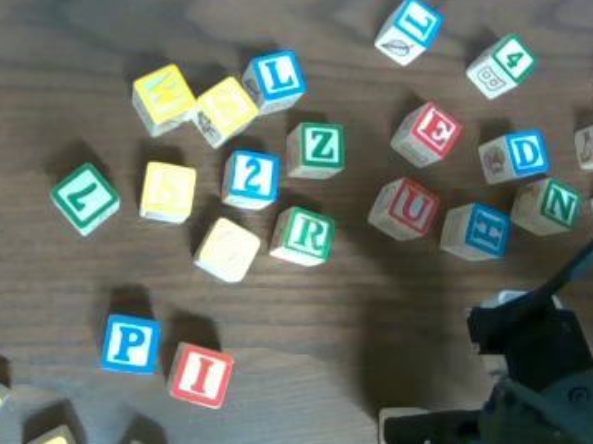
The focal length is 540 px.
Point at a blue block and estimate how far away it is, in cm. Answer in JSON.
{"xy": [133, 332], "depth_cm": 31.1}
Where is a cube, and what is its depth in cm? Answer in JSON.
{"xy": [408, 32], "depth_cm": 37.9}
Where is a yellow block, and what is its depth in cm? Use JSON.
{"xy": [166, 206], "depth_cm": 32.7}
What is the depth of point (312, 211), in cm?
34.5
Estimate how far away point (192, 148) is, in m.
0.367
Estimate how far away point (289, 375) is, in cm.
35.6
